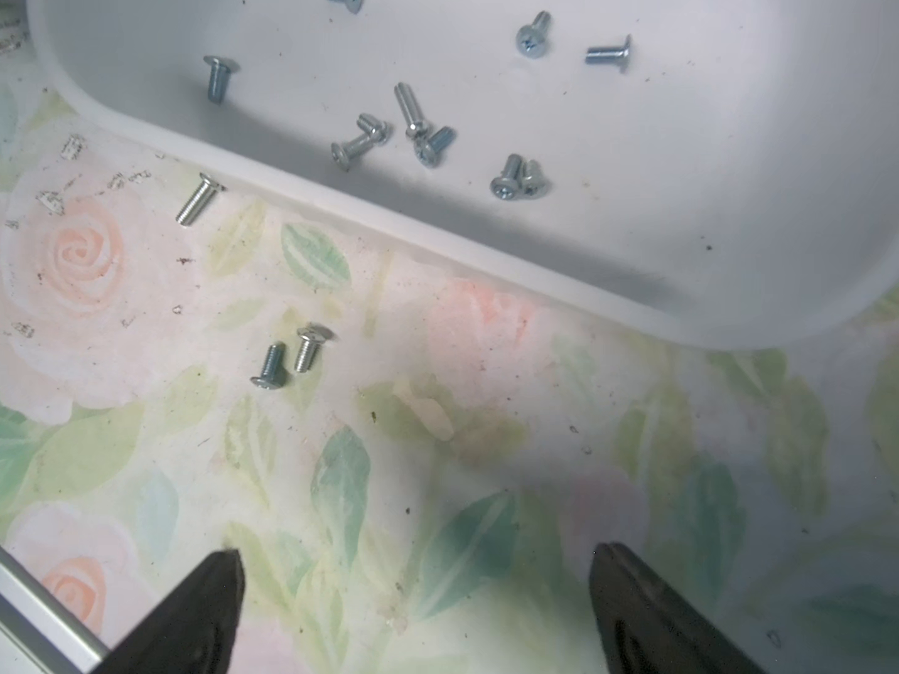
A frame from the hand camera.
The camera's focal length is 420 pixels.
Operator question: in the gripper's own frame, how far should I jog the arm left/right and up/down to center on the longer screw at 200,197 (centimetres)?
9.0 centimetres to the left; 5.0 centimetres up

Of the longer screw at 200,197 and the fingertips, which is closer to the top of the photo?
the longer screw at 200,197

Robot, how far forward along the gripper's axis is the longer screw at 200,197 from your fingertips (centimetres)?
12.4 centimetres

